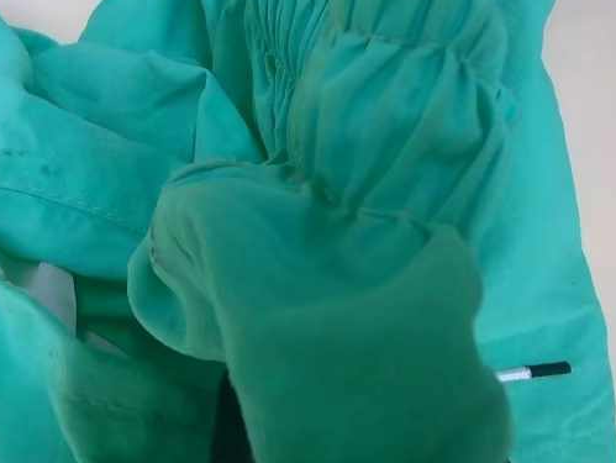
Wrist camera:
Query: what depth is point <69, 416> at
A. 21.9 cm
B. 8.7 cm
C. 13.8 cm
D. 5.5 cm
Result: B
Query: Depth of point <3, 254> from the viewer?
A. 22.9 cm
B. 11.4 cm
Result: B
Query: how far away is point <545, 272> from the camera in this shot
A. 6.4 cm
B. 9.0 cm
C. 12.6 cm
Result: C
